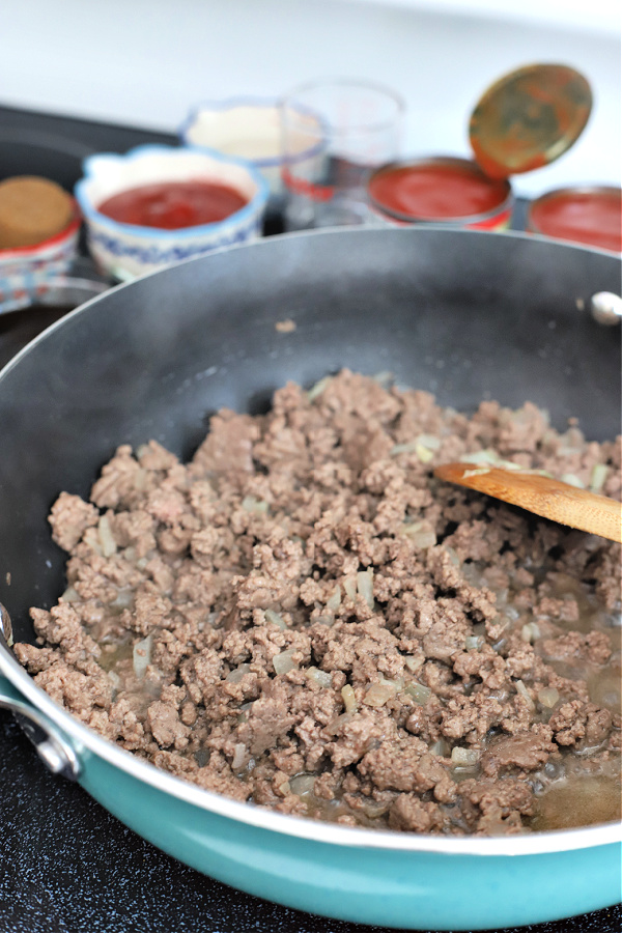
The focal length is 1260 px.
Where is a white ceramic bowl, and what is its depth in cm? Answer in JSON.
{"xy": [152, 241], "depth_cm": 63.4}
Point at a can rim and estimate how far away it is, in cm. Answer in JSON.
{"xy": [441, 163], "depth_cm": 66.6}
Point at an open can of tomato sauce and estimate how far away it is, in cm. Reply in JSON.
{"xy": [496, 147], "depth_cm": 64.1}
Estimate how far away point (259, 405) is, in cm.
61.1
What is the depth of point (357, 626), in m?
0.509
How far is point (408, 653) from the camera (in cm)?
51.0
